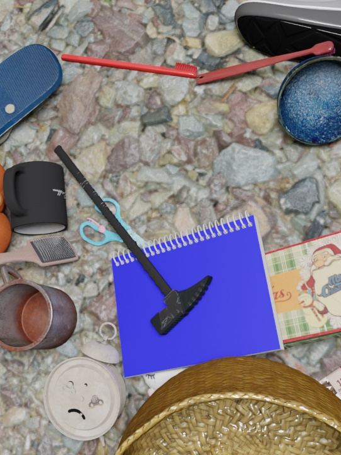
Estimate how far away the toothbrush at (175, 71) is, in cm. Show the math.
Edge pixels: (62, 54), (196, 71)
Actual size across the line of sight ≈ 20.1 cm
Size in the image = √((196 − 62)² + (71 − 54)²) = 135 px
Focal length ≈ 580 px
Depth = focal length × actual size / size in the image = 580 × 20.1 / 135 = 86.4 cm
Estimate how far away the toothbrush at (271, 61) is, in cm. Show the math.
Edge pixels: (196, 79), (334, 46)
Actual size across the line of sight ≈ 19.0 cm
Size in the image = √((334 − 196)² + (79 − 46)²) = 142 px
Depth = focal length × actual size / size in the image = 580 × 19.0 / 142 = 77.6 cm
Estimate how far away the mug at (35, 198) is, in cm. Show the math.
Edge pixels: (34, 161), (34, 235)
Actual size across the line of sight ≈ 10.2 cm
Size in the image = 235 − 161 = 74 px
Depth = focal length × actual size / size in the image = 580 × 10.2 / 74 = 79.9 cm
